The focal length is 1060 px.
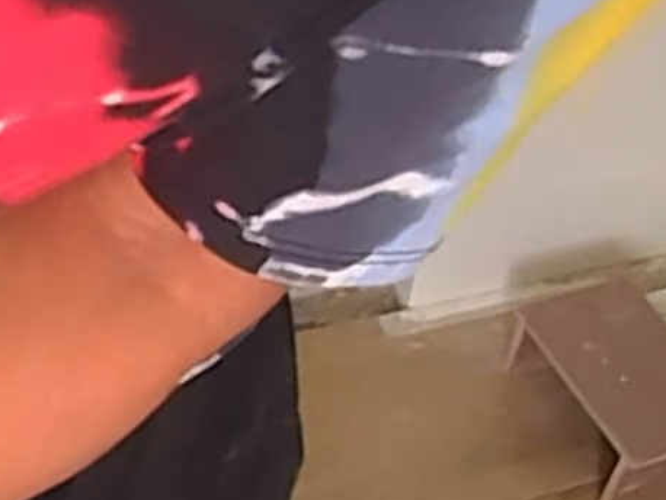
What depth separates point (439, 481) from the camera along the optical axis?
1.39 meters

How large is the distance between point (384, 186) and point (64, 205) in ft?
0.32

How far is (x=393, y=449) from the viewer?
1.46m

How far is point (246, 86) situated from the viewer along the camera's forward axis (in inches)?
9.91

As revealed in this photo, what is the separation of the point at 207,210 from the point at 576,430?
4.085 feet

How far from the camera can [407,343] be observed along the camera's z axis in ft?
5.10

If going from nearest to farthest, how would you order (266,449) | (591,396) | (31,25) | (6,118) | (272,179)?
(31,25) < (6,118) < (272,179) < (266,449) < (591,396)

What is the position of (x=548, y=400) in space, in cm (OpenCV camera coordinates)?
(30.6, 21.3, 150.0)

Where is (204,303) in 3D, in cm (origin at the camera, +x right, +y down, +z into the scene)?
(-3.8, 1.6, 30.8)

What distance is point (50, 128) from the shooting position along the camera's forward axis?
251 millimetres

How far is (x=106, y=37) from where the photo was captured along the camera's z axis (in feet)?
0.74

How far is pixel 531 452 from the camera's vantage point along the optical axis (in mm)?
1456

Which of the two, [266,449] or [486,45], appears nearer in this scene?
[486,45]

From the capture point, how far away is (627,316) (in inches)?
56.29

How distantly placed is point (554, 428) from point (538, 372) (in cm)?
9.8

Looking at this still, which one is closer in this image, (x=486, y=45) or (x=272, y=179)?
(x=486, y=45)

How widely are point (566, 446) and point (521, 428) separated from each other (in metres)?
0.08

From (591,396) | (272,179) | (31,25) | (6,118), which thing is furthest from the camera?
(591,396)

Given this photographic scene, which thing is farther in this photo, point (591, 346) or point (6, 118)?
point (591, 346)

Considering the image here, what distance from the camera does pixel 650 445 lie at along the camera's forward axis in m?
1.29

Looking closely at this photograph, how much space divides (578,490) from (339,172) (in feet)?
3.94

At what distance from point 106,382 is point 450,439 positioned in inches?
45.90

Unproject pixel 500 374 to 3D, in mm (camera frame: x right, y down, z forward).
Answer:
(232, 172, 1461)
